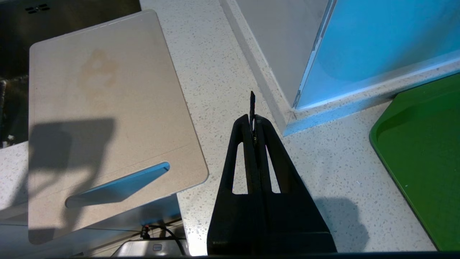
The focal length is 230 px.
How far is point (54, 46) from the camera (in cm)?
44.0
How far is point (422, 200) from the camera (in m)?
0.297
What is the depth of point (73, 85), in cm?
39.8
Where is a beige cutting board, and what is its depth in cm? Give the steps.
Position in the image: (110, 126)
Opposite edges: (29, 146), (182, 95)
Span in the image = sqrt((182 - 29)**2 + (146 - 95)**2) = 161 px
Physical span ~ 24.8 cm
Depth = focal length * physical span / span in the image = 230 * 24.8 / 161 = 35.4 cm
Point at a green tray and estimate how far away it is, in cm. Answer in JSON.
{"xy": [415, 128], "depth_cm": 34.0}
